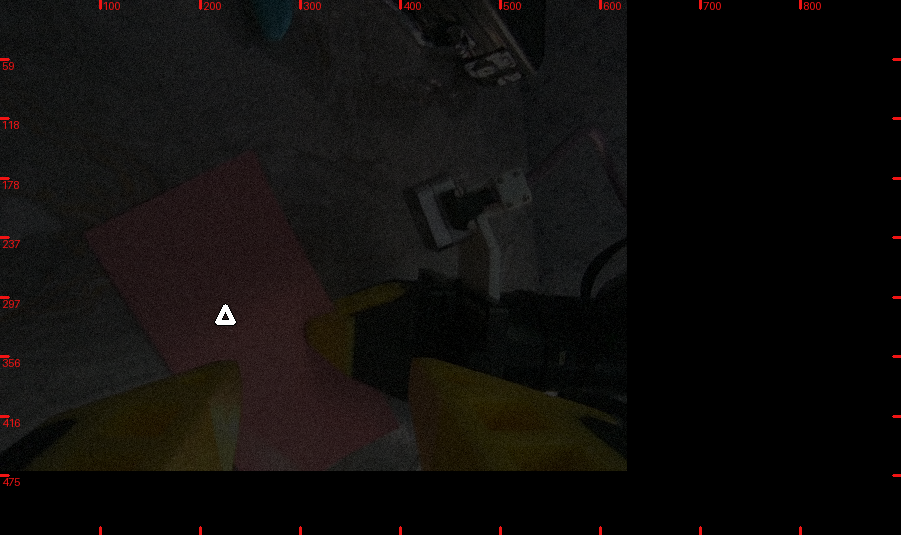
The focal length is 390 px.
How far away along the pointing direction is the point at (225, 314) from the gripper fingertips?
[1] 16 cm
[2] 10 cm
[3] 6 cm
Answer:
[2]
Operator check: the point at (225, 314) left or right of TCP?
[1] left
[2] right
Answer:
[1]
